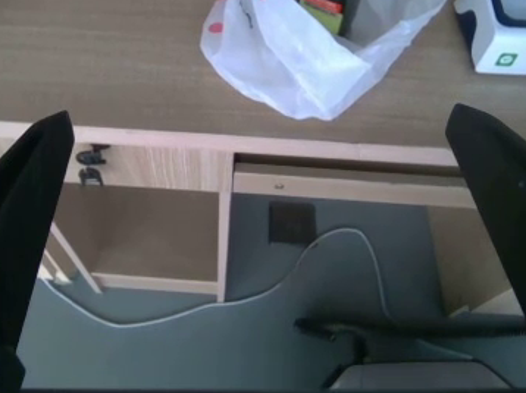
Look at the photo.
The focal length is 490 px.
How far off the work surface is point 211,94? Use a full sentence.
Measured up from the work surface, point 211,94 is at 0.0 cm.
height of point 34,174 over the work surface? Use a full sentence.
Relative to the work surface, the height of point 34,174 is 29.5 cm.
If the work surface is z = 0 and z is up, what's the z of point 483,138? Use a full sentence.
Point 483,138 is 29.5 cm above the work surface.
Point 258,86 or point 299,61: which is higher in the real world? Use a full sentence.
The one that's higher is point 299,61.
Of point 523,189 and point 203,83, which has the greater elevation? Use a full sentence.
Of point 523,189 and point 203,83, point 523,189 is higher.
